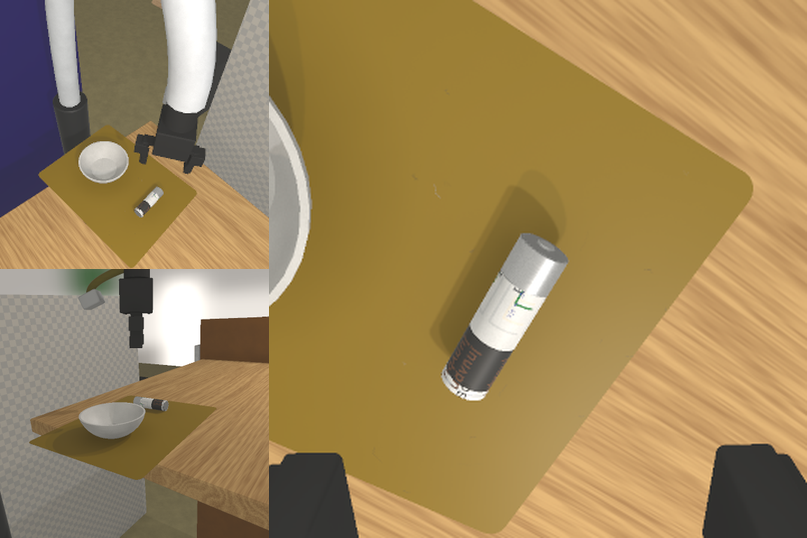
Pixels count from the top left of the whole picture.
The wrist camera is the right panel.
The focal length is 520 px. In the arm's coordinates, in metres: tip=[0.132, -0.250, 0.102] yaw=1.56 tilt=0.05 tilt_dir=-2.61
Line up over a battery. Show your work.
Battery: pixel (504, 315)
Spot straight below the gripper: (535, 280)
Offset right in the image ≈ -0.012 m
Offset up in the image ≈ -0.015 m
Image right, in the arm's axes = (cos(yaw), sin(yaw)) = (cos(1.56), sin(1.56)) = (0.011, 1.000)
Image up, in the arm's axes = (-sin(yaw), cos(yaw)) = (-1.000, 0.011)
Move = offset right · image right + offset up · image up = -0.012 · (0.011, 1.000) + (-0.015) · (-1.000, 0.011) = (0.015, -0.012) m
Goal = tip + move = (0.132, -0.250) + (0.015, -0.012) = (0.147, -0.262) m
Length of the move = √(0.015² + (-0.012)²) = 0.019 m
Lined up to begin with (within 0.02 m)? 0.019 < 0.02, so yes
